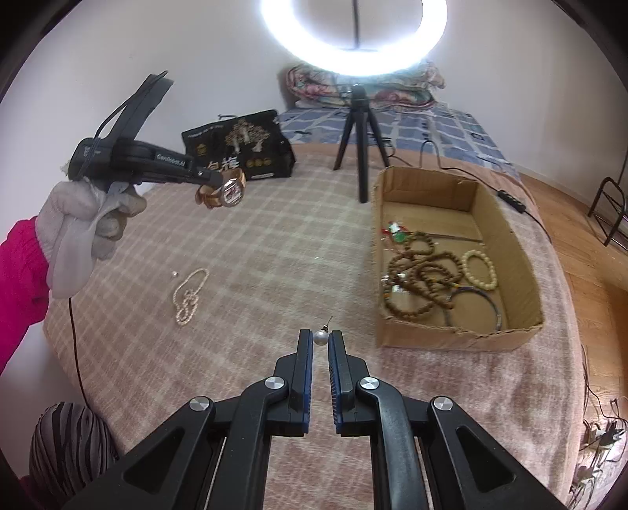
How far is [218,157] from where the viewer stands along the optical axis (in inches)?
17.53

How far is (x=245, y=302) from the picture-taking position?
272 mm

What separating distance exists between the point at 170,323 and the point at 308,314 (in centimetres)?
17.8

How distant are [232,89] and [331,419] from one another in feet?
3.43

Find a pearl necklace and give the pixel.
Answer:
(186, 294)

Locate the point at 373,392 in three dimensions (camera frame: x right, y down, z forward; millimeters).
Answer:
(19, 39, 69)

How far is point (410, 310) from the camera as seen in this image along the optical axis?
0.758 ft

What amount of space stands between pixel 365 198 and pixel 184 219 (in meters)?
0.34

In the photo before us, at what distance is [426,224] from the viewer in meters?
0.32

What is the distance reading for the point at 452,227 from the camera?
308mm

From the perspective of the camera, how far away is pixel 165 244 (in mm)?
370

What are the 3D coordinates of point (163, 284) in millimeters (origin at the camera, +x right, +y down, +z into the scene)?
(-227, 17, 308)

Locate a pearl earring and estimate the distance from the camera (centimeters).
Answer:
(320, 337), 12.5 centimeters

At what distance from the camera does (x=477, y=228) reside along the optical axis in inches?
11.90

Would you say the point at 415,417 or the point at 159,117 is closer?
the point at 415,417

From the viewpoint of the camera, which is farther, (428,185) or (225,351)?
(428,185)

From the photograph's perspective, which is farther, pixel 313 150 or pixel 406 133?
pixel 406 133

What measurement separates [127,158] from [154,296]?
222mm

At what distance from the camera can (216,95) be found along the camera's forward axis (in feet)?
2.12
